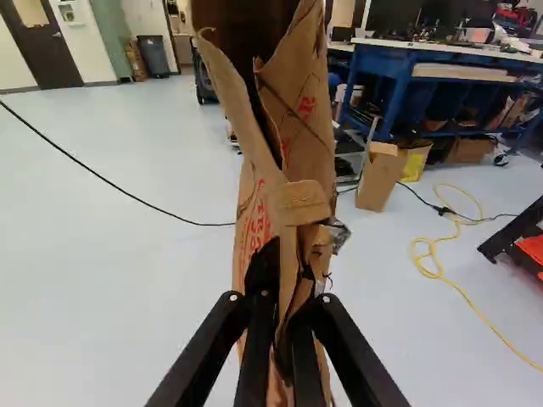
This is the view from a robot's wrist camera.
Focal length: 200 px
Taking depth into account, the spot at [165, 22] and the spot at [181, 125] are 399 centimetres apart.
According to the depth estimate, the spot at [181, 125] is 274 centimetres from the camera.
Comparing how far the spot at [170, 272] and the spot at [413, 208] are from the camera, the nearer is the spot at [170, 272].
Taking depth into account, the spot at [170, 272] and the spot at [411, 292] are 128 centimetres apart.
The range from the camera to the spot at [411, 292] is 105 centimetres.
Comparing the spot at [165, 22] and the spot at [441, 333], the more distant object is the spot at [165, 22].
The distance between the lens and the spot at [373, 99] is 208 centimetres.
